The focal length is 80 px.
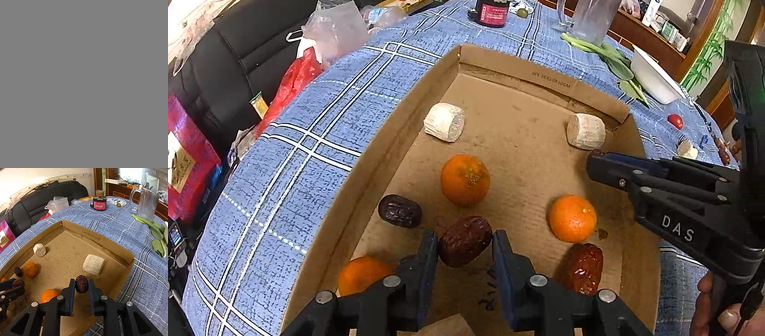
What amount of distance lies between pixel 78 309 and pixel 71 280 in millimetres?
54

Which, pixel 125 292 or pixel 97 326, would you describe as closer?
pixel 97 326

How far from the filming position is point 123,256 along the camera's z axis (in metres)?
0.145

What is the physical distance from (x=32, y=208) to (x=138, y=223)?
1027 millimetres

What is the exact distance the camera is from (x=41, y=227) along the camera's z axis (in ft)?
0.854

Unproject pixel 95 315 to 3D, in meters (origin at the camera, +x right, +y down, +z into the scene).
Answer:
(0.012, 0.059, 0.061)

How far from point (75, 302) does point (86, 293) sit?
0.025m

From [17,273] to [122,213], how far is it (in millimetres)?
419

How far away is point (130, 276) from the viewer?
14.4 centimetres

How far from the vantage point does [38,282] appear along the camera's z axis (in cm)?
14.3

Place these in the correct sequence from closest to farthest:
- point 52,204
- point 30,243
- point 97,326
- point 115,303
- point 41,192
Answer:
point 115,303 → point 97,326 → point 30,243 → point 52,204 → point 41,192

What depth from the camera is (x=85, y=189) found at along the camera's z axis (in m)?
1.018

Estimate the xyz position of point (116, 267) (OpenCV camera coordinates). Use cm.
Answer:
(6.5, 2.9, 15.7)

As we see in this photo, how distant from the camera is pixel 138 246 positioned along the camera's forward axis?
0.180 meters

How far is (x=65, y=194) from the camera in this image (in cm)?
89.5

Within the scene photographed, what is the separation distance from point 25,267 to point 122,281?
178mm

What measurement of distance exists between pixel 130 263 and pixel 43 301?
159mm

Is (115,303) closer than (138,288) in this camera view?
Yes

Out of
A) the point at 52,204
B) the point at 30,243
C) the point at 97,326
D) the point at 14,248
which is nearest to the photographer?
the point at 97,326

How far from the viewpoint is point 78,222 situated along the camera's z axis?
0.243 meters

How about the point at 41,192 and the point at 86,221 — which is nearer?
the point at 86,221

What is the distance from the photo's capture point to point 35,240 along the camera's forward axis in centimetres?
18.5

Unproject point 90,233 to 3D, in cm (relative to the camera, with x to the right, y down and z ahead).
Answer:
(1.4, -3.9, 17.7)
